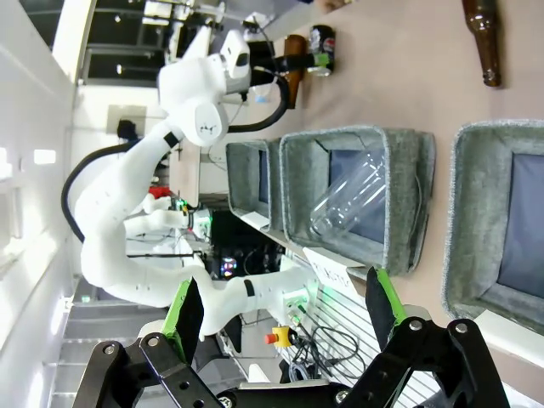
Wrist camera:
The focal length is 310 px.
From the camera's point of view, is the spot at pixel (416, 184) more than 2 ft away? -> No
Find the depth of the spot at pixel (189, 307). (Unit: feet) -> Around 0.4 ft
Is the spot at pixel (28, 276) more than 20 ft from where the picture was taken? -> No
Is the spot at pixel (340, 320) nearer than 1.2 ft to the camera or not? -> No
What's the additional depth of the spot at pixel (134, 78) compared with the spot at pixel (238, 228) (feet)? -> Around 7.2 ft
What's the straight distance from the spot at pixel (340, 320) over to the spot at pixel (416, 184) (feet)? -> Around 1.8 ft
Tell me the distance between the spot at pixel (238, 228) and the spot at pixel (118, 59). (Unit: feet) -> Around 13.4 ft
